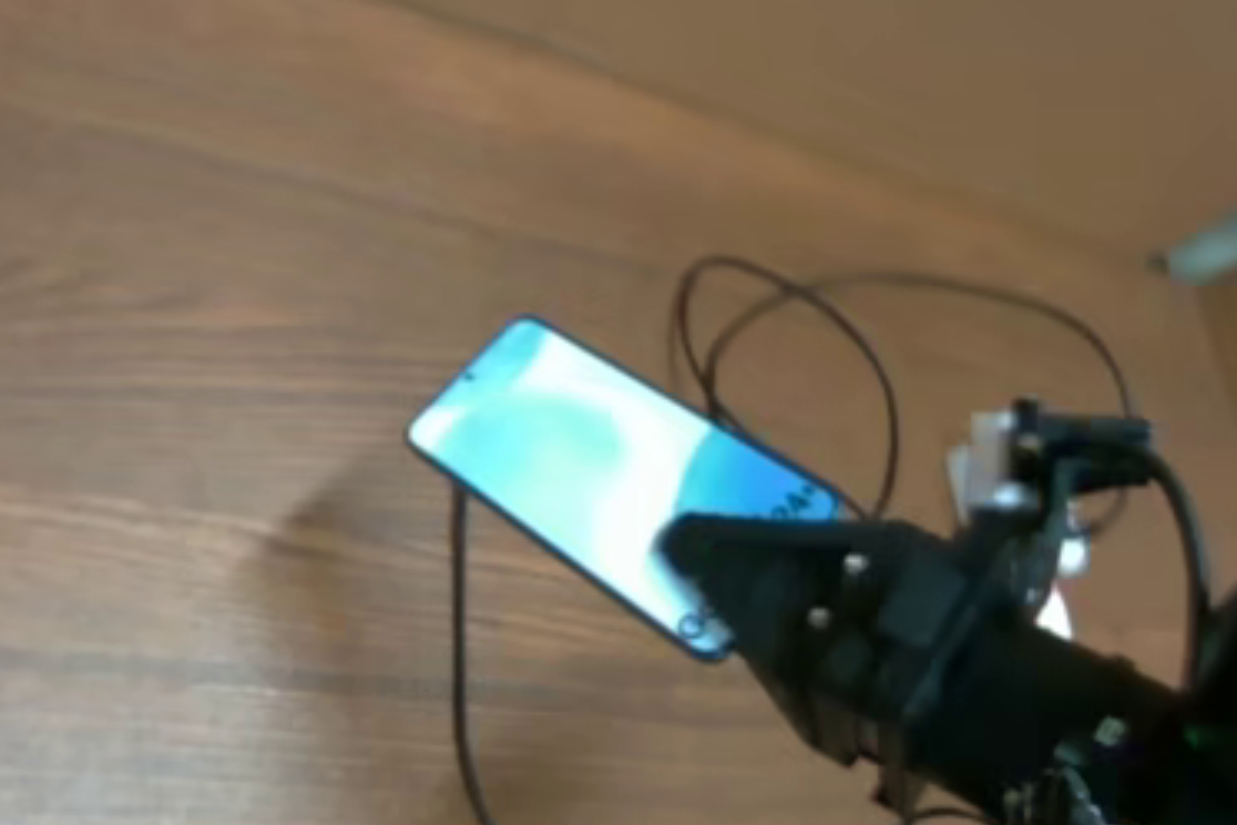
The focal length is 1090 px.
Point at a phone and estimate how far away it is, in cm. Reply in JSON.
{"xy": [566, 444], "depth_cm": 40.9}
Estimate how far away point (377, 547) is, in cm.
55.7
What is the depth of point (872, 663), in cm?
29.6
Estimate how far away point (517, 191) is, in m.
0.694
